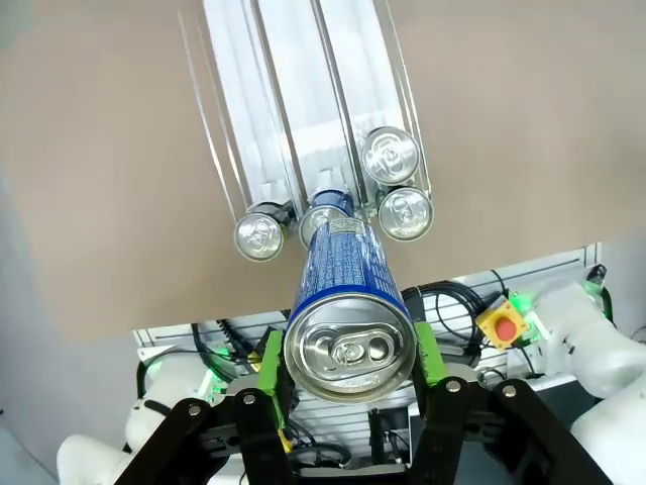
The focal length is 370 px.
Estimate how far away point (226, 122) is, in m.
0.45
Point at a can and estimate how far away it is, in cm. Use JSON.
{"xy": [350, 343], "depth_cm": 12.4}
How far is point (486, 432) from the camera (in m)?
0.09
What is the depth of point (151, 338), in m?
0.76
